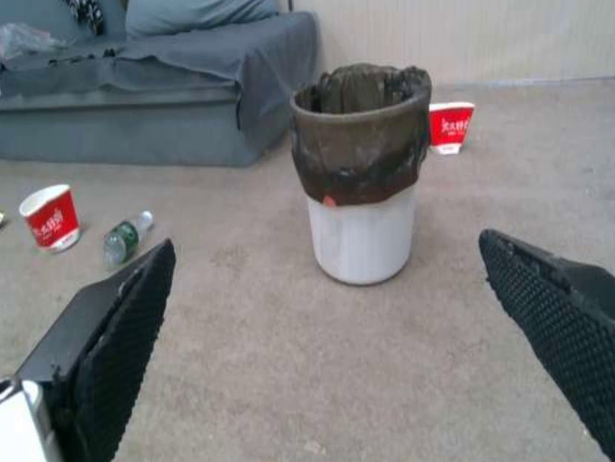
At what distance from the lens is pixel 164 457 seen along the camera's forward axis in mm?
416

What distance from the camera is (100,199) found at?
1.055 m

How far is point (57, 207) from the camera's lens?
83.4 centimetres

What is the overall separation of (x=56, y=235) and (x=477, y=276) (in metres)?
0.920

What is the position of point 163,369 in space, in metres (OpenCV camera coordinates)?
(-0.214, 0.155, 0.520)

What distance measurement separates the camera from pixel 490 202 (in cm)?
79.5

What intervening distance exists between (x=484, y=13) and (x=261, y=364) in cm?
151.7

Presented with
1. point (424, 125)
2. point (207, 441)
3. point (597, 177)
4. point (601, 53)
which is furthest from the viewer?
point (601, 53)

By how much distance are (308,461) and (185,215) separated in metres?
0.640

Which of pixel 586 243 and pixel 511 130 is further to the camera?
pixel 511 130

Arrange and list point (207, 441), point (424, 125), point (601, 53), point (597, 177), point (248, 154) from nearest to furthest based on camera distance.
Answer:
point (207, 441), point (424, 125), point (597, 177), point (248, 154), point (601, 53)

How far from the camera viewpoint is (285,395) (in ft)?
1.523

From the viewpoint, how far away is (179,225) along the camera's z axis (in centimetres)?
87.0

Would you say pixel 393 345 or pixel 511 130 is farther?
pixel 511 130

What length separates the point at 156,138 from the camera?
1.193m

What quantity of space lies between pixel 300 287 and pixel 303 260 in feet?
0.240

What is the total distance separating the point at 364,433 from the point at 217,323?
0.931 ft

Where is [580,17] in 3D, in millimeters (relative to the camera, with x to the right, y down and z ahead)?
(1069, -630, 1433)

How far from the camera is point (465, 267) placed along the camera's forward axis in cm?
63.0

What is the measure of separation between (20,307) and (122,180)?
1.761ft

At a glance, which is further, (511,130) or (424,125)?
(511,130)

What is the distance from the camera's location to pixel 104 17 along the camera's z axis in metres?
1.740

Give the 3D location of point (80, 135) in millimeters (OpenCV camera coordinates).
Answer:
(-847, -267, 1294)
